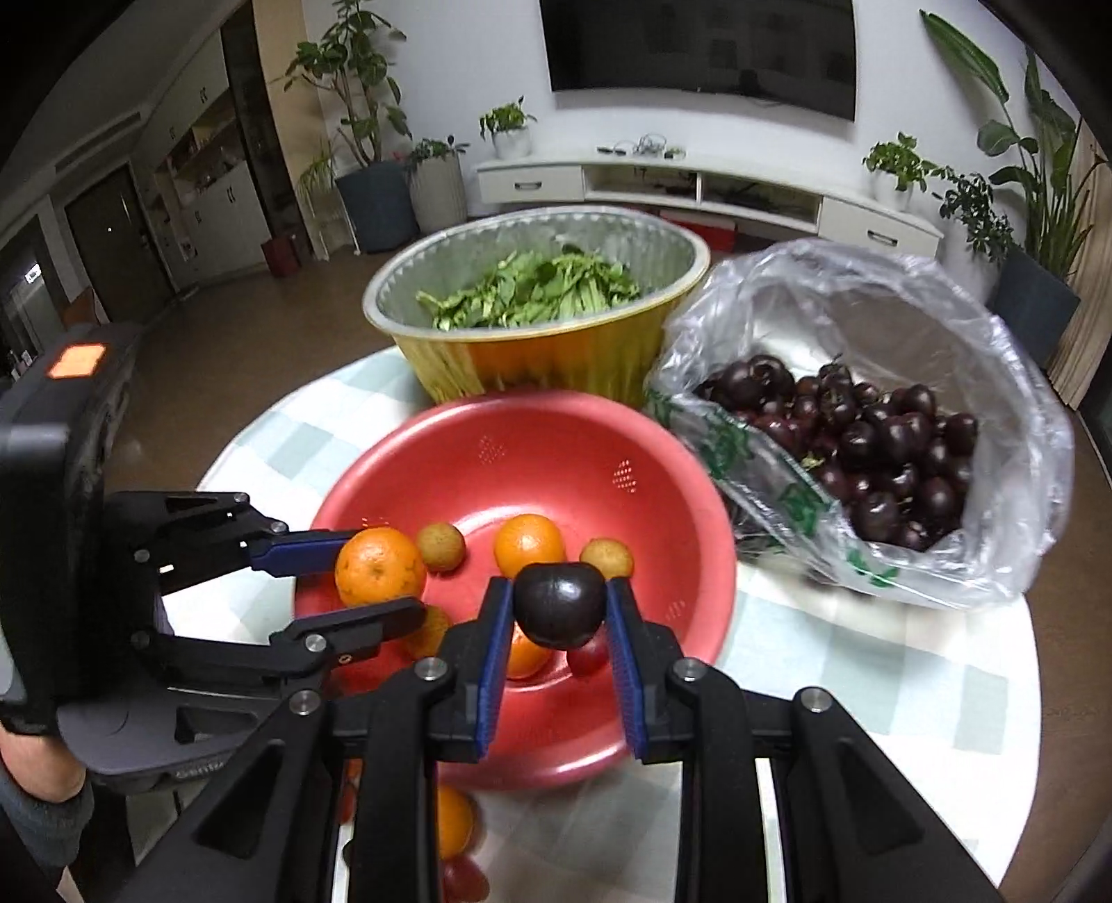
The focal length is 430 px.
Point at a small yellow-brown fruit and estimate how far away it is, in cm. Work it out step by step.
Position in the image: (442, 544)
Opposite edges: (433, 524), (451, 570)
Size in the image = √((451 - 433)² + (570 - 524)²) = 49 px
True size ≈ 2.7 cm
Depth = focal length × true size / size in the image = 430 × 2.7 / 49 = 23.7 cm
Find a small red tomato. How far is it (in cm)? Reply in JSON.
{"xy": [592, 656], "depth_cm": 18.0}
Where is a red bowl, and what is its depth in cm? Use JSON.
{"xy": [584, 462], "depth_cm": 23.2}
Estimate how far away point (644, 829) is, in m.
0.14
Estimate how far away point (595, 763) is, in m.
0.12
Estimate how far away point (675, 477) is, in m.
0.19
